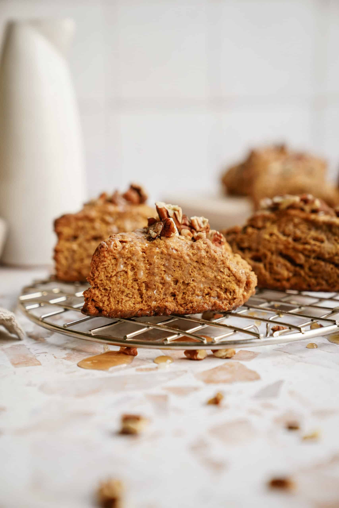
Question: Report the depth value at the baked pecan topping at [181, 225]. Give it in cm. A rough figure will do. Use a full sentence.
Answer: In camera coordinates, the baked pecan topping at [181, 225] has a depth of 43cm.

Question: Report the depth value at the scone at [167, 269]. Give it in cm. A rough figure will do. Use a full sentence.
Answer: In camera coordinates, the scone at [167, 269] has a depth of 41cm.

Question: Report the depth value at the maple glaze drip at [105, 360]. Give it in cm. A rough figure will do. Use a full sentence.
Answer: In camera coordinates, the maple glaze drip at [105, 360] has a depth of 39cm.

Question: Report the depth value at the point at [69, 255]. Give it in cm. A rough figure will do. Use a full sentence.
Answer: In camera coordinates, the point at [69, 255] has a depth of 51cm.

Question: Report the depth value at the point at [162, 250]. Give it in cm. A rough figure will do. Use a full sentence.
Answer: In camera coordinates, the point at [162, 250] has a depth of 41cm.

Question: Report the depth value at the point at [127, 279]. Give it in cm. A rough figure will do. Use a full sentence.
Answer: In camera coordinates, the point at [127, 279] has a depth of 41cm.

